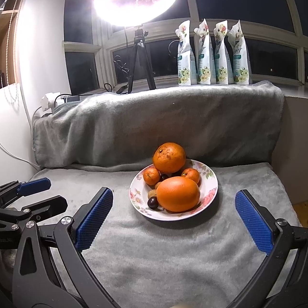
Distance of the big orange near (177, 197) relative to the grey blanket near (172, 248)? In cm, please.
about 8.6 cm

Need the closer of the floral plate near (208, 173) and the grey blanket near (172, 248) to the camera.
the grey blanket

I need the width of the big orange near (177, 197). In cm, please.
about 7.3 cm

